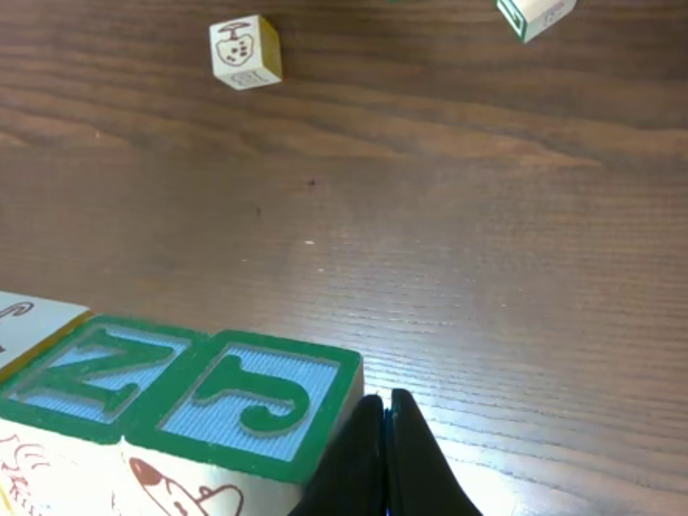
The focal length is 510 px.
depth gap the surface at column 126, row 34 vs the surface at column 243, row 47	6 cm
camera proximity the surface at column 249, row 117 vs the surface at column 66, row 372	The surface at column 66, row 372
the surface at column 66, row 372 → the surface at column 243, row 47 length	23 cm
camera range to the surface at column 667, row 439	25 cm
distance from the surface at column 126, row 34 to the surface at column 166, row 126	7 cm
